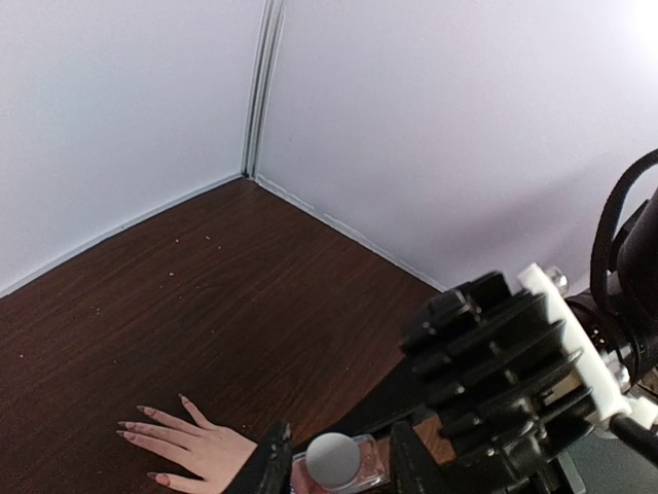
Prompt: Distance between the surface at x=540, y=262 and the surface at x=424, y=103 please
Roughly is fine.
Response: 0.36 m.

Prompt: Report the point-to-point distance between the surface at x=610, y=295 and the surface at x=504, y=107. Roughly is fine.
Response: 0.48 m.

Prompt: closer one? the surface at x=496, y=250 / the surface at x=610, y=295
Response: The surface at x=610, y=295.

Prompt: Does the surface at x=184, y=345 or the surface at x=540, y=262 sit farther from the camera?
Response: The surface at x=540, y=262.

Prompt: In this image, which is closer: the surface at x=424, y=103 or the surface at x=504, y=107?
Response: The surface at x=504, y=107.

